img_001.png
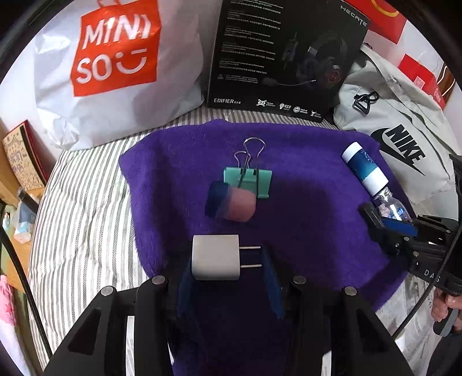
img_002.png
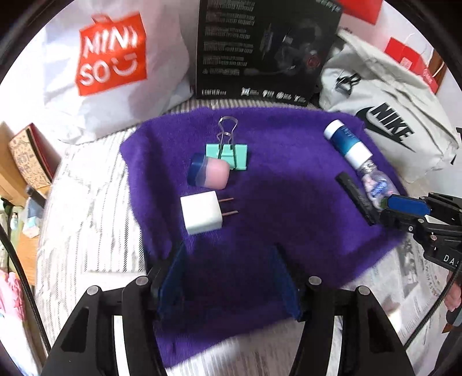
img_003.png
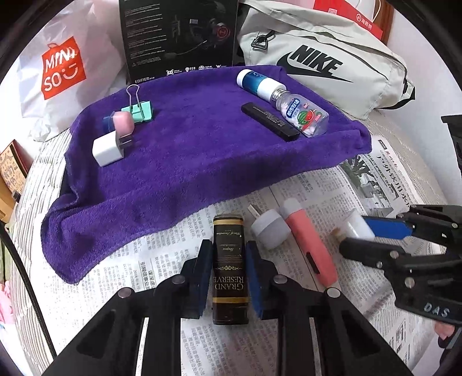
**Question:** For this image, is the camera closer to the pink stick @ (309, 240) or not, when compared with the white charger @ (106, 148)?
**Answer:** Yes

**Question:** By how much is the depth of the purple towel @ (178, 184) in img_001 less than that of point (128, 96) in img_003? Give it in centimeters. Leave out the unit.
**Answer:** 4.7

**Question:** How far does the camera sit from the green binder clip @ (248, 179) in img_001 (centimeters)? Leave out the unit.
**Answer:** 15.2

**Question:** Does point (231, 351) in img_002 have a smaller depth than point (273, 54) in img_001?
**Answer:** Yes

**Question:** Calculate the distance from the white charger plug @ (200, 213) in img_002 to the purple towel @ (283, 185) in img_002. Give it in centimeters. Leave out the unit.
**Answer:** 9.6

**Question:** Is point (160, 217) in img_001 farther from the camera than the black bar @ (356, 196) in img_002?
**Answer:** No

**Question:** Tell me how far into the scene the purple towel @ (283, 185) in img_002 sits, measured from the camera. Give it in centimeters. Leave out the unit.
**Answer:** 18.1

